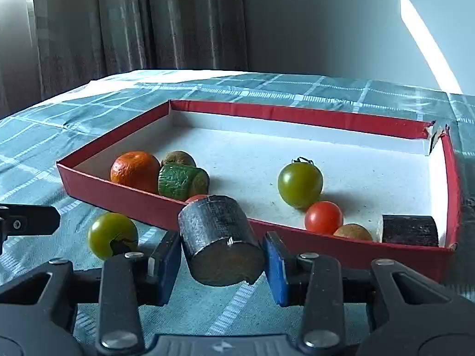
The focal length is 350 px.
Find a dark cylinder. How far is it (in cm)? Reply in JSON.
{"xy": [220, 245], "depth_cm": 11.2}
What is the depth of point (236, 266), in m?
0.12
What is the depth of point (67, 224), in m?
0.26
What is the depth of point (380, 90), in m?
0.53
